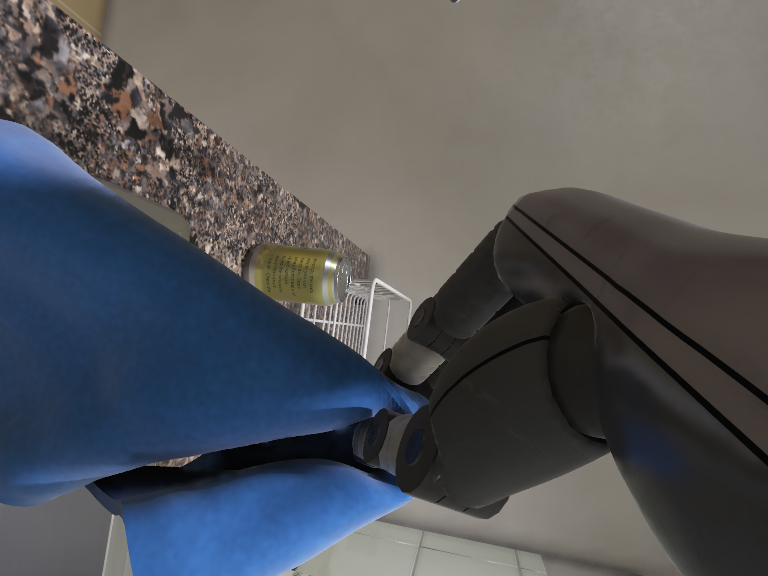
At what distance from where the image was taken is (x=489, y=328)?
8.7 cm

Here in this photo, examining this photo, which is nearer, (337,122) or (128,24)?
(337,122)

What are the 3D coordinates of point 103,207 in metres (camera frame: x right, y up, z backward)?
(-0.084, 0.024, -0.139)

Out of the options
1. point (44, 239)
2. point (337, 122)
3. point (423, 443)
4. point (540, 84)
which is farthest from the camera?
point (337, 122)

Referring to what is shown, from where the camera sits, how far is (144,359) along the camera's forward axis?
139 millimetres

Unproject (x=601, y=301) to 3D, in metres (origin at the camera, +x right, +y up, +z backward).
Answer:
(0.033, -0.002, -0.070)

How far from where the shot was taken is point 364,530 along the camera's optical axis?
3.374 ft

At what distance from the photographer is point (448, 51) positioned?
3.908 feet

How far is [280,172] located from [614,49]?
0.874 m

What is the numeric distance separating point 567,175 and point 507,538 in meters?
0.842

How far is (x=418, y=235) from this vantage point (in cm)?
115.5

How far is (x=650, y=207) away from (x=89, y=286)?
1.169 m

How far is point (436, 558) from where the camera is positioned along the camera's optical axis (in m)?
0.941

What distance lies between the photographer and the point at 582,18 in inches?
44.75

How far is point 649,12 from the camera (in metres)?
1.109

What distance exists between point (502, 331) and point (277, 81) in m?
1.356

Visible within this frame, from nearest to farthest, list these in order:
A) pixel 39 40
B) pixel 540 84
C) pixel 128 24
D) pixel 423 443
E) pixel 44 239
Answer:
1. pixel 423 443
2. pixel 44 239
3. pixel 39 40
4. pixel 540 84
5. pixel 128 24

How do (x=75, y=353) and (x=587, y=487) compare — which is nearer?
(x=75, y=353)

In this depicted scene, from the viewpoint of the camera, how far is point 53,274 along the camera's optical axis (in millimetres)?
139

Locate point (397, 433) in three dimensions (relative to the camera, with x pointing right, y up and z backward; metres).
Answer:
(0.004, -0.038, -0.123)

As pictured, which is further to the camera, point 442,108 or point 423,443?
point 442,108

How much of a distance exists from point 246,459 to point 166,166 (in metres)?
0.280

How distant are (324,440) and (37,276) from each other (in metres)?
0.111
